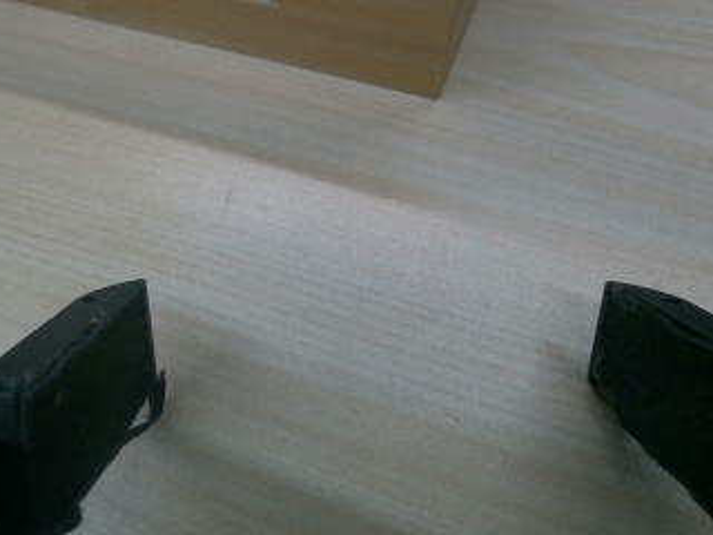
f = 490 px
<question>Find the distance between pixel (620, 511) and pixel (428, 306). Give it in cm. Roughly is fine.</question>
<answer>around 5 centimetres</answer>
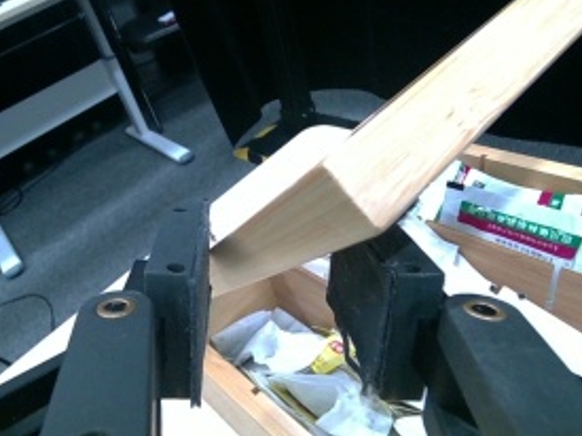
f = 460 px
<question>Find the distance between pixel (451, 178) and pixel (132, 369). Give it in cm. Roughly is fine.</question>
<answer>around 28 centimetres</answer>
